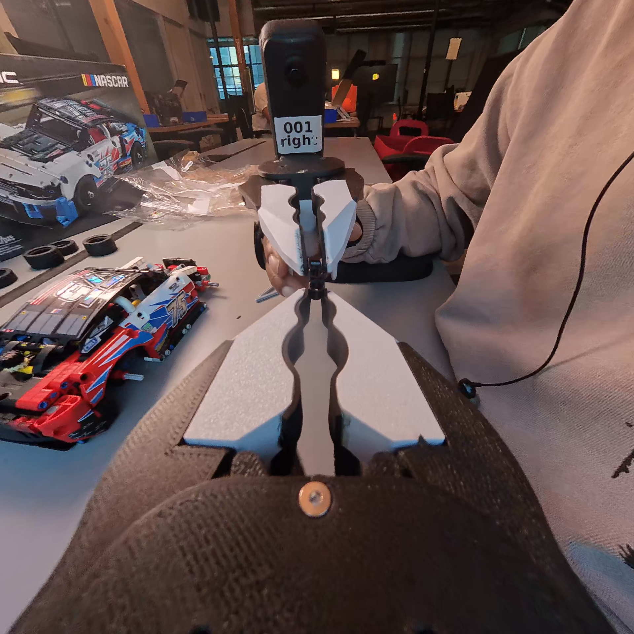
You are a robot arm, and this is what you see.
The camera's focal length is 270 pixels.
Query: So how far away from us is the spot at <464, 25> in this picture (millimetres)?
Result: 4732mm
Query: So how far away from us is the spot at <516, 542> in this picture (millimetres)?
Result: 48mm
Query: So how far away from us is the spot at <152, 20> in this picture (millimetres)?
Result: 4314mm
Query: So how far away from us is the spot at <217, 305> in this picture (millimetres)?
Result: 332mm
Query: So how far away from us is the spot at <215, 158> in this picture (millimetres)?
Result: 1050mm
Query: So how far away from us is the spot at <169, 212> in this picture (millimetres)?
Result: 571mm
